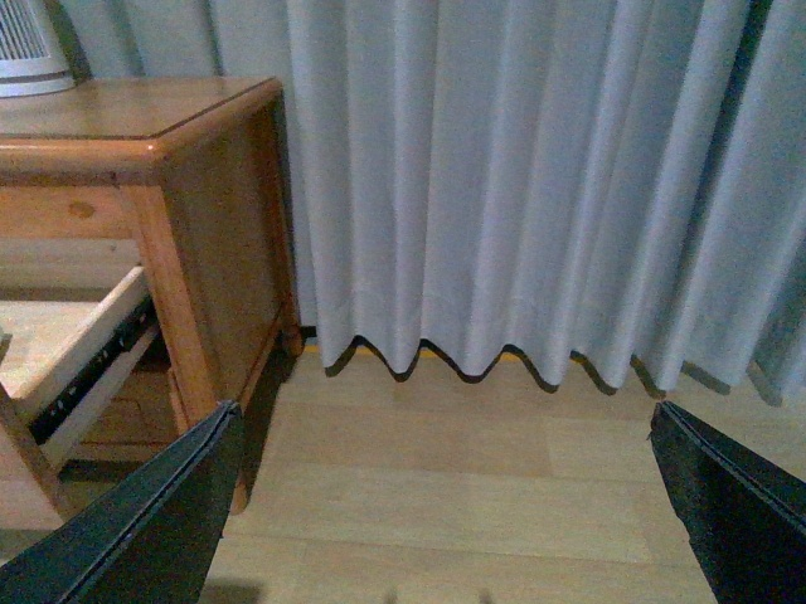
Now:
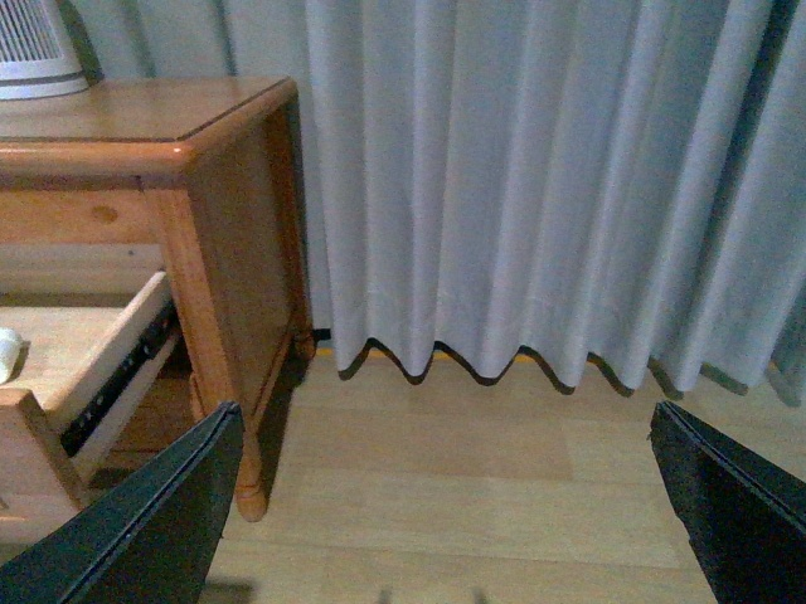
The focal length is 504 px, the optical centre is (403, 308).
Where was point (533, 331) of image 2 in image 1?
[518, 330]
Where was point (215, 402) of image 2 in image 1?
[195, 395]
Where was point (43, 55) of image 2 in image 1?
[29, 55]
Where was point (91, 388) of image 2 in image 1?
[63, 378]
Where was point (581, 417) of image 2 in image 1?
[564, 415]
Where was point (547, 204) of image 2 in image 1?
[529, 204]
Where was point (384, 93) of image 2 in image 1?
[367, 94]
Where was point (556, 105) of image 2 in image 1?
[536, 106]
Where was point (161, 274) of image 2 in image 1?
[139, 269]
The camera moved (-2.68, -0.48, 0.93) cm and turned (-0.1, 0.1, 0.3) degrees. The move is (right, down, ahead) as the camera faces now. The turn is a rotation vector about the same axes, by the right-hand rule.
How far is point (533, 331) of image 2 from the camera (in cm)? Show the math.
Same point in image 1: (518, 330)
Lens distortion: small
With the camera's turn undone = (518, 330) rotated by (0.1, -0.1, -0.3) degrees = (517, 329)
Parallax in x = 517 - 533 = -16 px
Pixels from centre = 517 - 403 = 114 px
Depth = (focal length × move right - pixels from centre × move ahead) / parallax = (504 × (-2.68) - 114 × 0.93) / (-16) = (-1350.72 - 106.02) / (-16) = -1456.74 / (-16) = 91.0 cm
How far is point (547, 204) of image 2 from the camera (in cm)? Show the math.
Same point in image 1: (529, 204)
Lens distortion: small
With the camera's turn undone = (529, 204) rotated by (0.1, -0.1, -0.3) degrees = (528, 202)
Parallax in x = 528 - 547 = -19 px
Pixels from centre = 528 - 403 = 125 px
Depth = (focal length × move right - pixels from centre × move ahead) / parallax = (504 × (-2.68) - 125 × 0.93) / (-19) = (-1350.72 - 116.25) / (-19) = -1466.97 / (-19) = 77.2 cm
